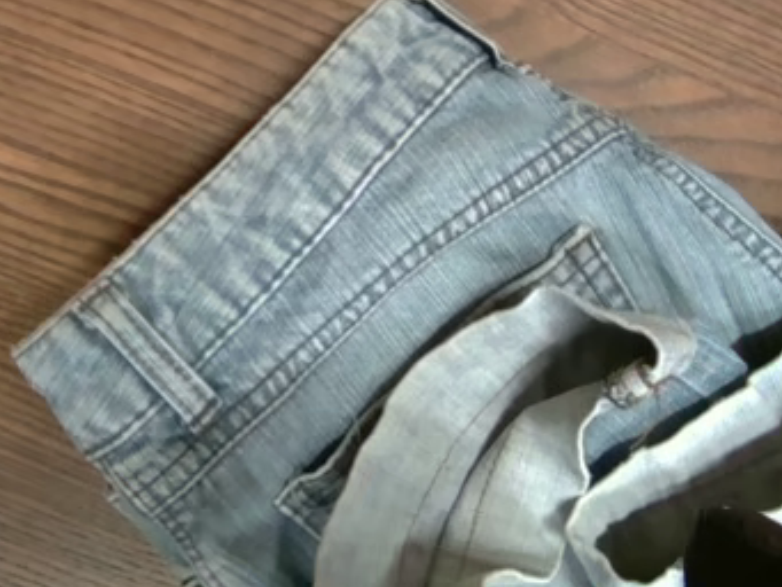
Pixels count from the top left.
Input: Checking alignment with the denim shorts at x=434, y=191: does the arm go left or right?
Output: Right.
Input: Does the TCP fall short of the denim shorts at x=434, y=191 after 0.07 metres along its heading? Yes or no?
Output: Yes.
